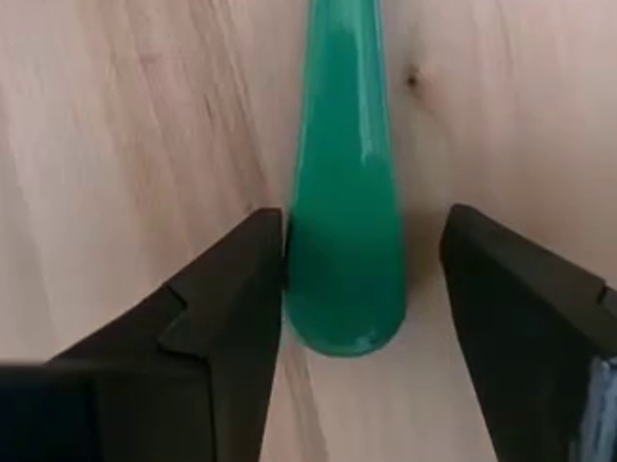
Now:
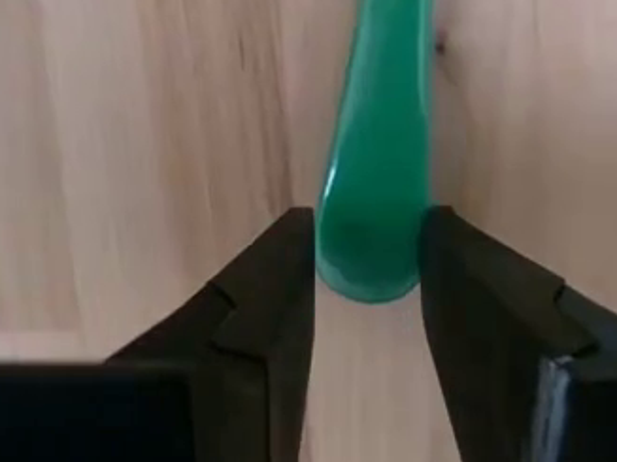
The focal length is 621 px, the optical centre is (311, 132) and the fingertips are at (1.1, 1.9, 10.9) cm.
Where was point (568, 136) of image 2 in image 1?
[559, 155]
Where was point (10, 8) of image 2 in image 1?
out of view
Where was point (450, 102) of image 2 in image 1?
[429, 135]
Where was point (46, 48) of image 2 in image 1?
[10, 138]
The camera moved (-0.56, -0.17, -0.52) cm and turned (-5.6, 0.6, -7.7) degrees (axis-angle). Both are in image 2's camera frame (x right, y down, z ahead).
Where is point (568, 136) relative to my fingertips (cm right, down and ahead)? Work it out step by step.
Match in image 1: (559, 155)
Lens distortion: small
Without the rotation = (559, 155) rotated by (5.6, -0.6, 7.7) degrees = (550, 127)
Shift in x = 550 − 568 = -18 px
Pixels from centre = 550 − 311 = 239 px
Depth = (focal length × move right − pixels from centre × move ahead) ÷ shift = (621 × (-0.56) − 239 × (-0.52)) ÷ (-18) = (-347.76 − (-124.28)) ÷ (-18) = -223.48 ÷ (-18) = 12.4 cm
Right of the camera = (x − centre x) × depth ÷ focal length = (568 − 311) × 12.4 ÷ 621 = 5.1 cm
Down from the camera = (y − centre y) × depth ÷ focal length = (136 − 132) × 12.4 ÷ 621 = 0.1 cm
Offset = (right, down, depth) − fingertips = (5.1, 0.1, 12.4) − (1.1, 1.9, 10.9) = (4.0, -1.8, 1.5) cm
Between the fingers? no
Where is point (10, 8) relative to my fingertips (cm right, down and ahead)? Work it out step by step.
Match in image 1: out of view, so can't triangulate
Depth ≈ 12.2 cm
Right of the camera = (x − centre x) × depth ÷ focal length = (10 − 311) × 12.2 ÷ 621 = -5.9 cm
Down from the camera = (y − centre y) × depth ÷ focal length = (8 − 132) × 12.2 ÷ 621 = -2.4 cm
Offset = (right, down, depth) − fingertips = (-5.9, -2.4, 12.2) − (1.1, 1.9, 10.9) = (-7.0, -4.3, 1.3) cm
Between the fingers? no
